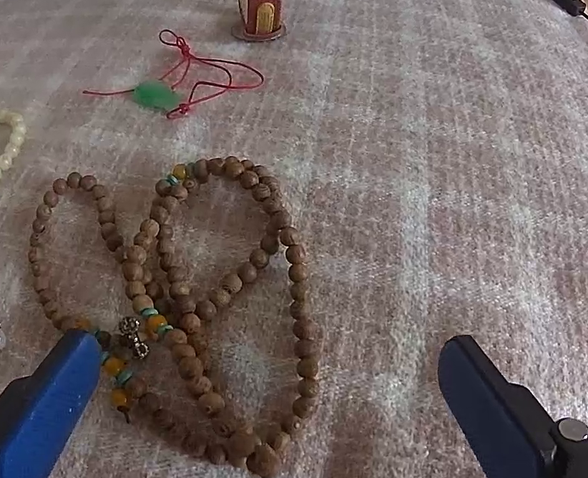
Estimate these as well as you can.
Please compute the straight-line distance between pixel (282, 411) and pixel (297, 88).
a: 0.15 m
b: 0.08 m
a: 0.15 m
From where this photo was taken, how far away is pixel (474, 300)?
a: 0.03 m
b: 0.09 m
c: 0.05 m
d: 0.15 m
d: 0.15 m
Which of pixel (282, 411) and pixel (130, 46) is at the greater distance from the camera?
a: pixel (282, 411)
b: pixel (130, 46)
b: pixel (130, 46)
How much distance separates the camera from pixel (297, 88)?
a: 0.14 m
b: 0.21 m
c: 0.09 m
b: 0.21 m
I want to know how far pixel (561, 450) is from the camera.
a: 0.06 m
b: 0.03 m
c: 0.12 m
a: 0.06 m
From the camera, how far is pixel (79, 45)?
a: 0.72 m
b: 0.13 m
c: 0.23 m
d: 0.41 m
c: 0.23 m
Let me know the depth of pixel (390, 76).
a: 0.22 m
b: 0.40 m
a: 0.22 m
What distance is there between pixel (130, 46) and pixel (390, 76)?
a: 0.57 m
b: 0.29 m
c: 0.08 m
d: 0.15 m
d: 0.15 m
